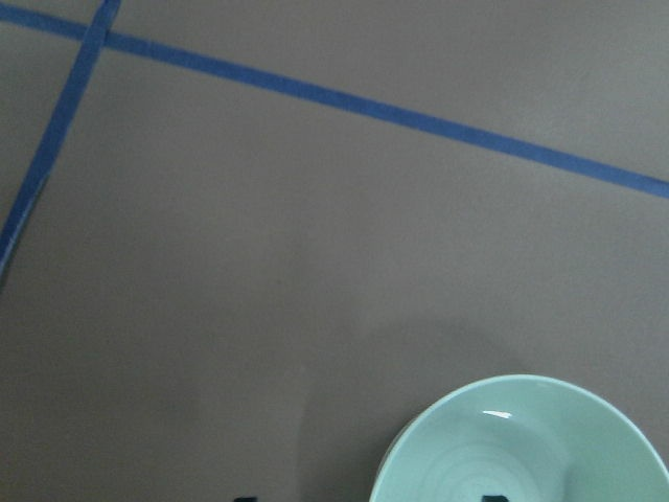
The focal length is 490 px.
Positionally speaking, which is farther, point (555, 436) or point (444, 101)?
point (444, 101)

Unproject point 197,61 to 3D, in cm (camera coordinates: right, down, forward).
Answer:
(-7.1, -9.9, 24.9)

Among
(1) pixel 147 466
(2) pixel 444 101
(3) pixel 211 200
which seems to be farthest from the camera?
(2) pixel 444 101

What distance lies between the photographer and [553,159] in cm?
26.2

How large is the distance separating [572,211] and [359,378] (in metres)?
0.142

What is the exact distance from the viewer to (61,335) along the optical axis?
21.4 centimetres

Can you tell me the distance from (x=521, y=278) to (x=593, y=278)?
0.039 metres

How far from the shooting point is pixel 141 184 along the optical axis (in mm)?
232

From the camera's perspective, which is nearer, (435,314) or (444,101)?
(435,314)

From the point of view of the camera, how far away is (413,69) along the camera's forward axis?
0.862 feet

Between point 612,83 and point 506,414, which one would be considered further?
point 612,83

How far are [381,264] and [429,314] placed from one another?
1.31 inches

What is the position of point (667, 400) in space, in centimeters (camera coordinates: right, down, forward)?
(16.5, 7.3, 24.0)

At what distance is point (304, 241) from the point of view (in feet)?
0.771

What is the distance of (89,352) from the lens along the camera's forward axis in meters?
0.214

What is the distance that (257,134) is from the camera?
244 mm

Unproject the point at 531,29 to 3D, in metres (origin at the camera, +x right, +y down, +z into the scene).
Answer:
(0.112, -0.128, 0.277)

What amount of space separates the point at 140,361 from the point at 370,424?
10.7 cm

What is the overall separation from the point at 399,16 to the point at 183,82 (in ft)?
0.405

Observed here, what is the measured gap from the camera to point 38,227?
0.222 m

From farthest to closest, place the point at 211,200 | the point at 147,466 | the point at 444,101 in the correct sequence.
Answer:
the point at 444,101
the point at 211,200
the point at 147,466

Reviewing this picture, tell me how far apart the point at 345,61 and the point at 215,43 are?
6.8cm

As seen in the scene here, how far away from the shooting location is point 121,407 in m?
0.211
